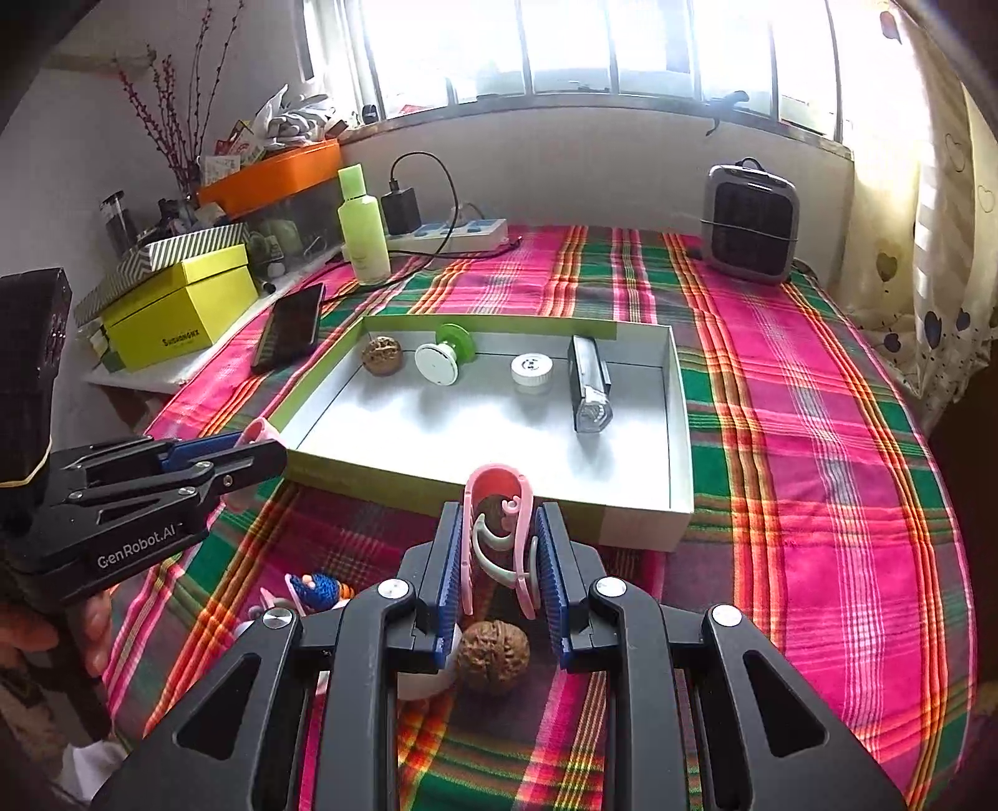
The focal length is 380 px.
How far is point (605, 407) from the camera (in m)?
0.208
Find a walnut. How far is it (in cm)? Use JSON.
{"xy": [493, 651], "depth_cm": 12.3}
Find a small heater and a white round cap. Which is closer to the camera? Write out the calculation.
Small heater: pixel (750, 206), depth ≈ 30.2 cm
White round cap: pixel (531, 370), depth ≈ 24.2 cm
Compare the depths: 24.2 < 30.2
Closer: white round cap
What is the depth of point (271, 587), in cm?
17.1
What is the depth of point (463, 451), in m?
0.225
